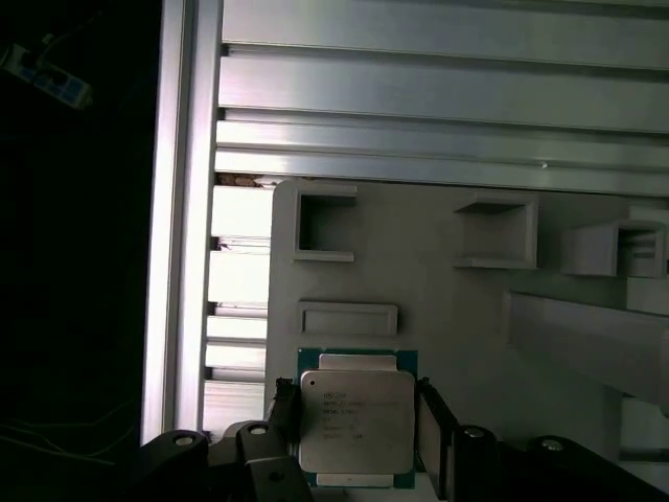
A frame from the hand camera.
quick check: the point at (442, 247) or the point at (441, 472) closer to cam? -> the point at (441, 472)
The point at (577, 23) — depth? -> roughly 10 inches
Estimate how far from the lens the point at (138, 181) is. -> roughly 42 inches
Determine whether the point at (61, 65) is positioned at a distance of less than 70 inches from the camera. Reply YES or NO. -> YES
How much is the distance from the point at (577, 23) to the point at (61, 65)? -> roughly 48 inches
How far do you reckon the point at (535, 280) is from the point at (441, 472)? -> roughly 7 inches
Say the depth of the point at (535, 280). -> roughly 10 inches
